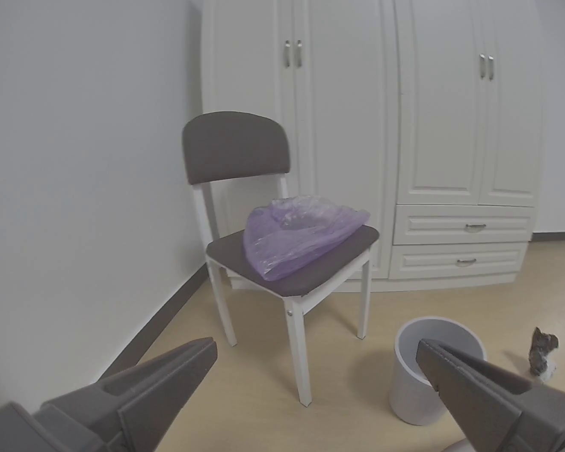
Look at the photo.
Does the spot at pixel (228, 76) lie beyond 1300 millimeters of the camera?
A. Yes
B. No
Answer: B
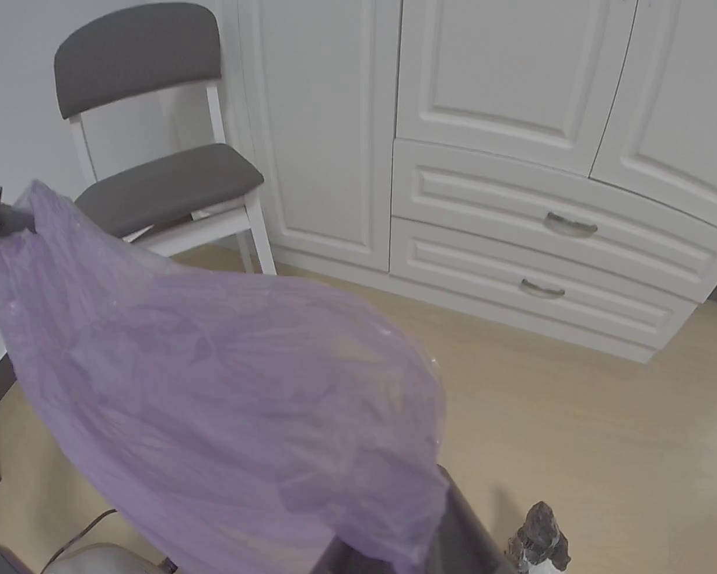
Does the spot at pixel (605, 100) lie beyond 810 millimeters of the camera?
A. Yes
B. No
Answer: B
